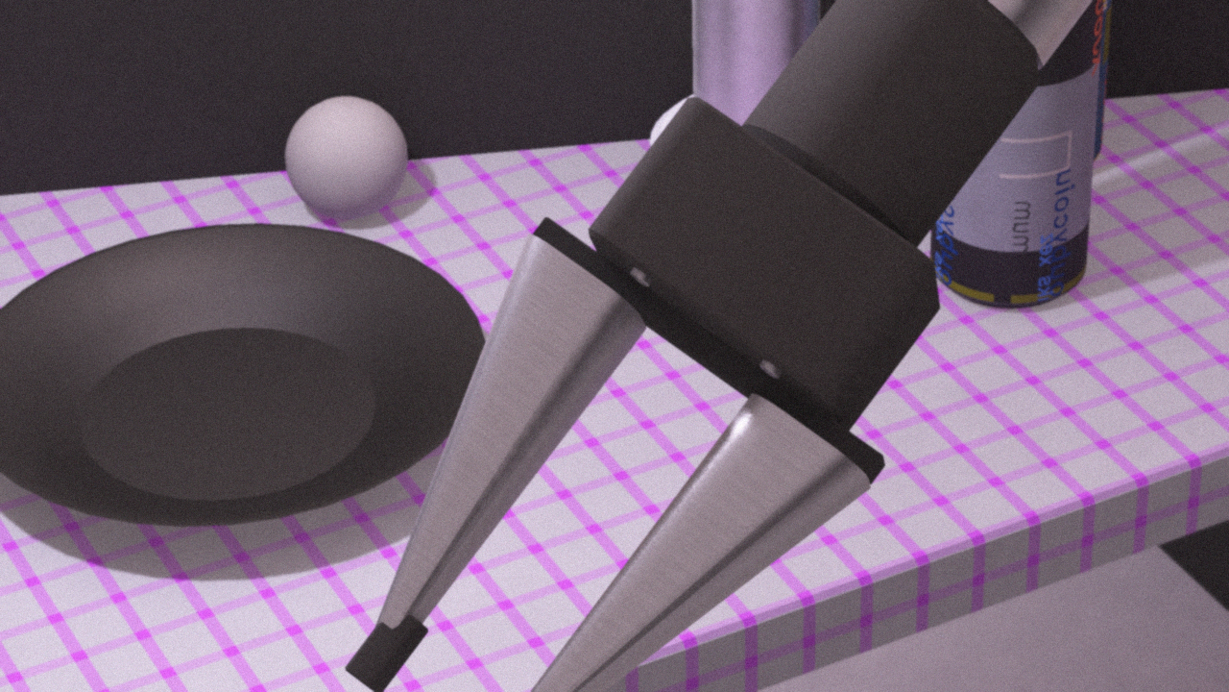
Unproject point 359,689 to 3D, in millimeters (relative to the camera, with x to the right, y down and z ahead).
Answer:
(-74, 100, 1025)

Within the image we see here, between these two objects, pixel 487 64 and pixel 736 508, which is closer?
pixel 736 508

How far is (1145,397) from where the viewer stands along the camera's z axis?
1137 mm

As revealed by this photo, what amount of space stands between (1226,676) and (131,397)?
138.9 cm

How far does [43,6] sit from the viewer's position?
3.980 ft

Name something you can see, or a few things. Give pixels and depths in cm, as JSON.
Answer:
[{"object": "ball", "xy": [346, 158], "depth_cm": 120.7}]

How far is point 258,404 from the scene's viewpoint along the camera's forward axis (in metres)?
1.138

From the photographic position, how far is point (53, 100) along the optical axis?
1234 mm

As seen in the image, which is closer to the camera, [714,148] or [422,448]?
[714,148]

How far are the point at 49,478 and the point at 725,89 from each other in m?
0.265

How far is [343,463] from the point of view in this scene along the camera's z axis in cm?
110.8

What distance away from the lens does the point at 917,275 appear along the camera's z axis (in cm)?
72.5

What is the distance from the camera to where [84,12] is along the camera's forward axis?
1.217 metres

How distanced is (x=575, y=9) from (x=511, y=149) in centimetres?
6.1

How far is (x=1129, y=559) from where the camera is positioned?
2497 mm

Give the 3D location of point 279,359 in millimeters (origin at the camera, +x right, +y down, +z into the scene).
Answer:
(-110, 5, 1158)

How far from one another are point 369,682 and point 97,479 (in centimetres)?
38.4

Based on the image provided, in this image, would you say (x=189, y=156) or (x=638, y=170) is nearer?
(x=638, y=170)
